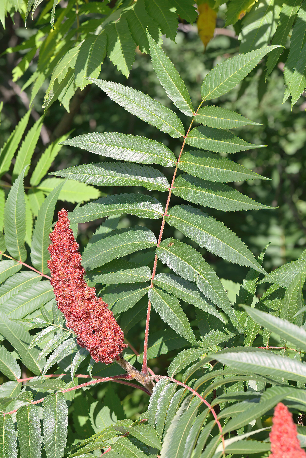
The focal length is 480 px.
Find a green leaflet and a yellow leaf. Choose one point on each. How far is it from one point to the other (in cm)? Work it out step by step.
Green leaflet: at (116, 175), depth ≈ 45.9 cm
Yellow leaf: at (206, 22), depth ≈ 71.5 cm
Offset in the image plane ≈ 28.3 cm
Depth offset = 71.5 - 45.9 = 25.6 cm
Total distance = √(offset in the image plane² + depth offset²) = √(28.3² + 25.6²) = 38.2 cm
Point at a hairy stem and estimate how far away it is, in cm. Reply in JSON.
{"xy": [156, 257], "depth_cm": 47.6}
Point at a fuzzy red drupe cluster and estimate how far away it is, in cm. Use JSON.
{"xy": [80, 298], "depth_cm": 42.6}
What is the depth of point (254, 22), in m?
0.548
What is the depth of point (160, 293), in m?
0.467
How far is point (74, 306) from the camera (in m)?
0.424
